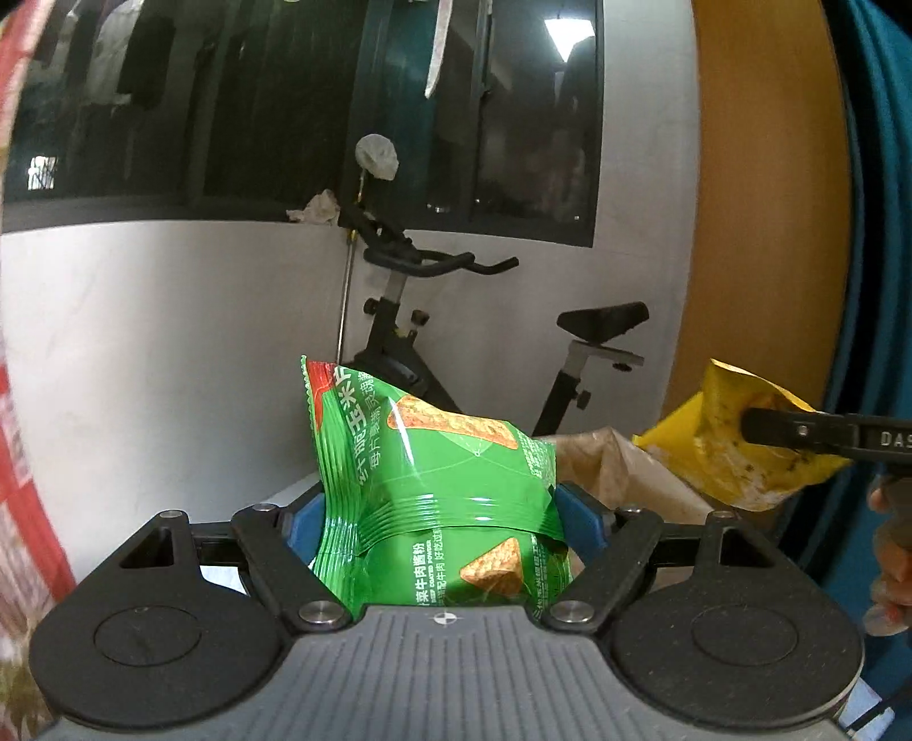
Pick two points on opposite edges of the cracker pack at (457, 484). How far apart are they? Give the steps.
Real span ≈ 7.2 cm
Edges: (324, 486), (553, 484)
Apparent span = sqrt((553 - 324)^2 + (486 - 484)^2) = 229 px
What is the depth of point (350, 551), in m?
0.12
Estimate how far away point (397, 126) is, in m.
1.59
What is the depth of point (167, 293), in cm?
94.3
